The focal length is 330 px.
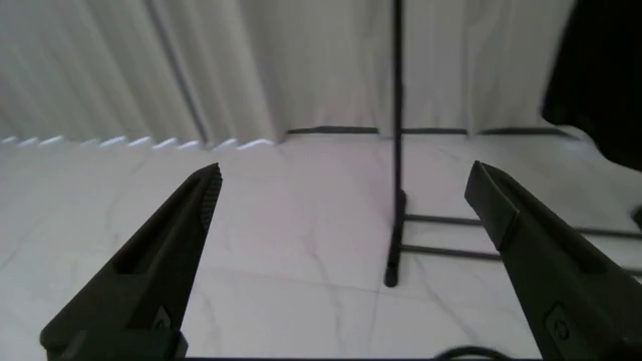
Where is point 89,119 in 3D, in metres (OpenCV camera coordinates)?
(-1.402, -0.379, 1.981)

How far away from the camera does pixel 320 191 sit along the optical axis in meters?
1.348

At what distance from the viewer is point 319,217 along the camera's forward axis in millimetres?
1225

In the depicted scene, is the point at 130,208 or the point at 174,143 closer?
the point at 130,208

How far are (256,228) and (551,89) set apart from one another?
39.51 inches

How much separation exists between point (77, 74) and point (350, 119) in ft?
5.037

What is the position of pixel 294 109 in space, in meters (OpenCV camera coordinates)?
(-0.126, -0.375, 1.710)

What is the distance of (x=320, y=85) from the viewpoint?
5.279ft

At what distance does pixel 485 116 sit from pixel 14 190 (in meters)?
2.415

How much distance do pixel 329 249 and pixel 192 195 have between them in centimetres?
94.0

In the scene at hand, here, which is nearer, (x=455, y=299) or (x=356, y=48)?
(x=455, y=299)

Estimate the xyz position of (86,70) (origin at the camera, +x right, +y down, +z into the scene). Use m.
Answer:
(-1.268, -0.608, 1.766)

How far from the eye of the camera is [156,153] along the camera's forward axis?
181.2cm

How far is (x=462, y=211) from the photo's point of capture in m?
1.142

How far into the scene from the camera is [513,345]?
76.6 cm

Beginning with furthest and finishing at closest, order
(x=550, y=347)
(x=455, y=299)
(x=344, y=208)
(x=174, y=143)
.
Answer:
(x=174, y=143) → (x=344, y=208) → (x=455, y=299) → (x=550, y=347)

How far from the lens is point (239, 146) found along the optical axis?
5.731ft

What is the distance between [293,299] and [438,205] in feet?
2.030

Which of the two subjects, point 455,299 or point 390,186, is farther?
point 390,186

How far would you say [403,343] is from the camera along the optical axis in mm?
809

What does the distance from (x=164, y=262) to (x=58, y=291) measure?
130.7 centimetres

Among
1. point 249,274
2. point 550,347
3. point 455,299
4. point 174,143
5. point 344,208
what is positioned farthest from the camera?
point 174,143

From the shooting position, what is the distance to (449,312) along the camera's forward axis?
0.856m
